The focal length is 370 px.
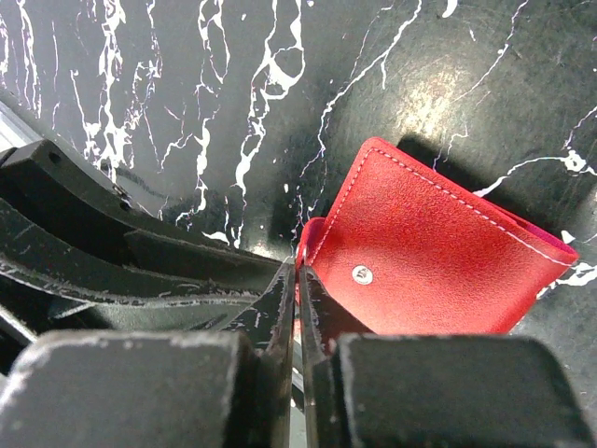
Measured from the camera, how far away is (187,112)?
0.714 ft

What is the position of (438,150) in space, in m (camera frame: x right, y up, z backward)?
(0.053, 0.030, -0.141)

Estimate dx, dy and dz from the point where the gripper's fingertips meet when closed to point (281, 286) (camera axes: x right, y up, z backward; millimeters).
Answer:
(-5, 1, 32)

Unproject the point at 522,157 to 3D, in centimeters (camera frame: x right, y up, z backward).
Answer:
(7.6, 2.4, -12.5)

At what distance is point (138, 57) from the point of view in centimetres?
23.1

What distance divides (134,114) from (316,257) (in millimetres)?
175

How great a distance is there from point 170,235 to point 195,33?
117mm

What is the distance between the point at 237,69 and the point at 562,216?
0.520 feet

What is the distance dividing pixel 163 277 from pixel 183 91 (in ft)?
0.424

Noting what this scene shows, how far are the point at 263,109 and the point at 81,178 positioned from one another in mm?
89

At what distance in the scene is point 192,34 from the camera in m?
0.199

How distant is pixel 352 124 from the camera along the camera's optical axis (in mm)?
159

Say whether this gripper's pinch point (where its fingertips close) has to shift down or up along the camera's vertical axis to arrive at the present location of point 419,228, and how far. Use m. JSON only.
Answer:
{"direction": "up", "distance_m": 0.019}

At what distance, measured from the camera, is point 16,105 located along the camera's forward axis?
1.184ft

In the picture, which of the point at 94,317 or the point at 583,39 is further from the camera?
the point at 94,317

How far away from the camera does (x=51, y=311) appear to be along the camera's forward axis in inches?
4.54

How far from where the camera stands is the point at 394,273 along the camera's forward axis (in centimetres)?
14.5

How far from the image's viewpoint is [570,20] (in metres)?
0.109

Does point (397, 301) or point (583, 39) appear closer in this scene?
point (583, 39)

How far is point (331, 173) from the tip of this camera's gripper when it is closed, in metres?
0.053

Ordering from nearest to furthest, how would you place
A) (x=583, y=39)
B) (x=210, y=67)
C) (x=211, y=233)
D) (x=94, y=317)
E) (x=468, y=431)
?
(x=468, y=431)
(x=583, y=39)
(x=94, y=317)
(x=210, y=67)
(x=211, y=233)

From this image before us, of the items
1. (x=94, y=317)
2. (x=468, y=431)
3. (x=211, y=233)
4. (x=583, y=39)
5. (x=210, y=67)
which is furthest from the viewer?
(x=211, y=233)

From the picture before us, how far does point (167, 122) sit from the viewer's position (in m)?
0.231

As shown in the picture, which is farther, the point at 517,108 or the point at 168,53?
the point at 168,53

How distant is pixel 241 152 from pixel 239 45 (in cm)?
5.4

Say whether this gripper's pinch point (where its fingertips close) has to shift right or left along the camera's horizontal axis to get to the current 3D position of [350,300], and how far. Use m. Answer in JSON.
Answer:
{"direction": "right", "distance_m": 0.023}

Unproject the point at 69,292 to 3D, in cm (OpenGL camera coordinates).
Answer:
(-6.8, -1.9, -10.5)
